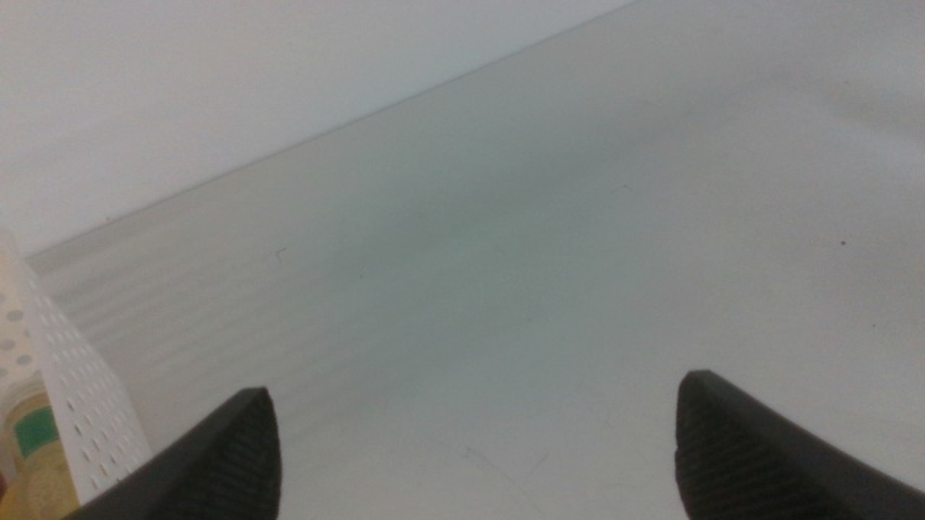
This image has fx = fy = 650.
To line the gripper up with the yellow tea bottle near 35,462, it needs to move 227 mm to the left.
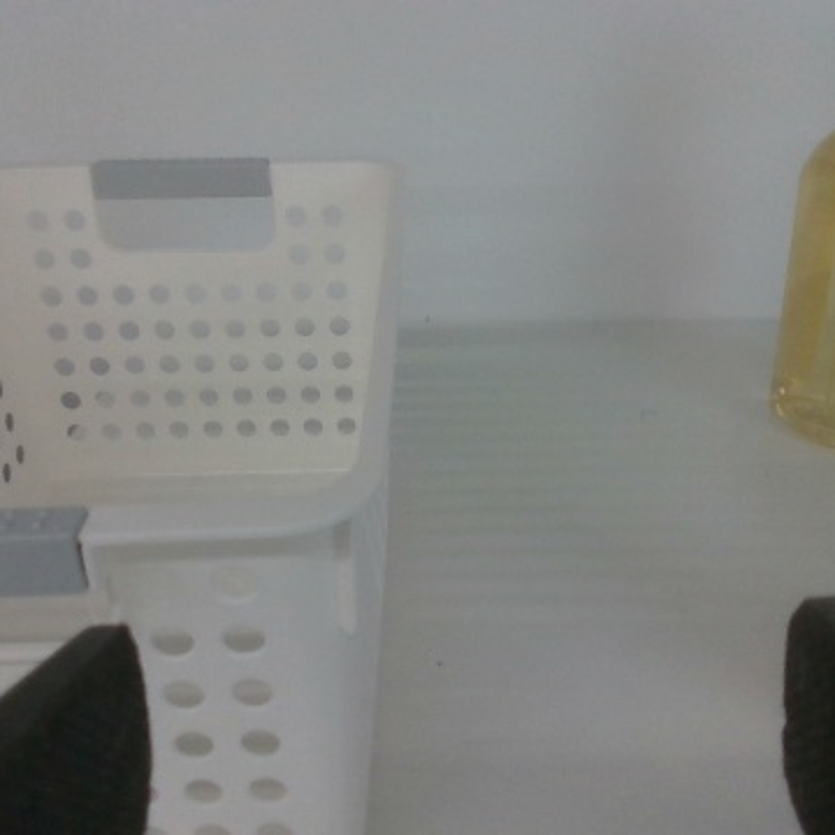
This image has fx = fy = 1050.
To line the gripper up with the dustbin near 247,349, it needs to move 88 mm to the left.
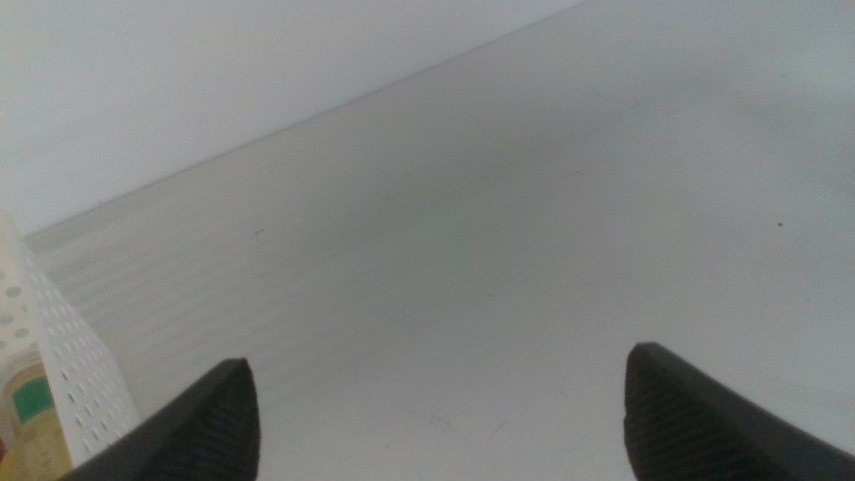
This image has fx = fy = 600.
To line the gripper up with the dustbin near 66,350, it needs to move 199 mm to the left.
